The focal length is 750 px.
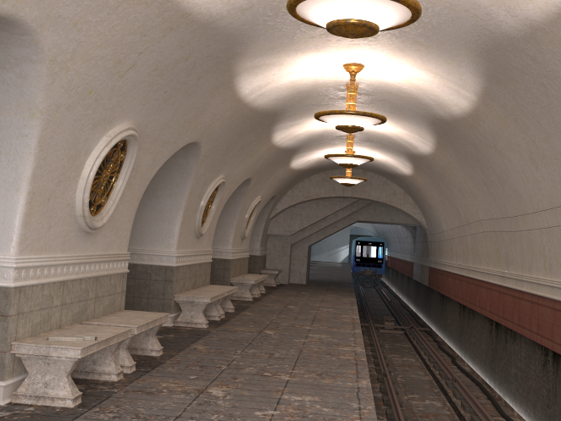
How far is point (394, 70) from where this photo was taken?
1036 cm

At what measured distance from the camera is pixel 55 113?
6297mm

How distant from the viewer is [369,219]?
27029 mm

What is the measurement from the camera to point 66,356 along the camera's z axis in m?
6.37

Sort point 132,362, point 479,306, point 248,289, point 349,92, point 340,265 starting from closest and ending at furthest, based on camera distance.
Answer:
point 132,362 → point 349,92 → point 479,306 → point 248,289 → point 340,265

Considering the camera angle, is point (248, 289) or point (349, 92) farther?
point (248, 289)

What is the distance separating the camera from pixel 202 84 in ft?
29.4

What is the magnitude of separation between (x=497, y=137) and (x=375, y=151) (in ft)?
28.6

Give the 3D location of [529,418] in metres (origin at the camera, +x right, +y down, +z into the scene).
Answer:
(3.77, 3.14, 11.38)

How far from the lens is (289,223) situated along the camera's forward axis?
84.4 ft

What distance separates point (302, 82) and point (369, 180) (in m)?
13.7

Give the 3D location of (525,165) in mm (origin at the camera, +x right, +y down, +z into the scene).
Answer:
(3322, -608, 10091)

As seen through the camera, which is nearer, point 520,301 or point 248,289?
point 520,301

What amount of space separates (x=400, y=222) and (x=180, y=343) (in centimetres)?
1748

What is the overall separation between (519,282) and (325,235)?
1532 cm

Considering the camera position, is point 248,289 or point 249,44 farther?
point 248,289

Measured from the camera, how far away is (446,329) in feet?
68.8

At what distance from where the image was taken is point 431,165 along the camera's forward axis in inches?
652

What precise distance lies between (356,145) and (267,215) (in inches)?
240

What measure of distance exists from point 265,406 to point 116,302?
10.2ft

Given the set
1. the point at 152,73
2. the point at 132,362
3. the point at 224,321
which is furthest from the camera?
the point at 224,321

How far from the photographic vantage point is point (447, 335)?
2072 centimetres

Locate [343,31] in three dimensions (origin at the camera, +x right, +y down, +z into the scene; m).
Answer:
(0.47, -1.32, 5.49)
